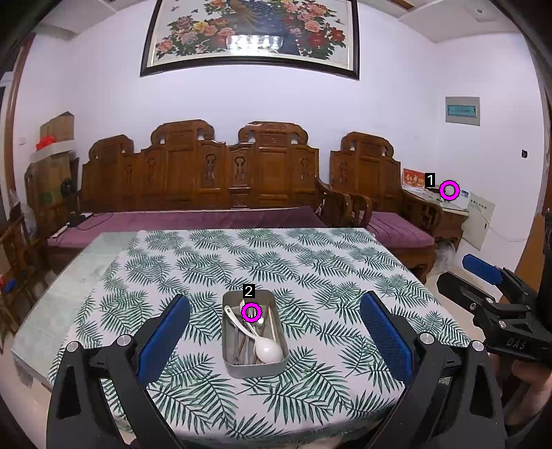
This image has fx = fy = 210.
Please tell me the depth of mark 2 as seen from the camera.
0.49 m

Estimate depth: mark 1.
1.54 m

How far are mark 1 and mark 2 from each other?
2.15 m

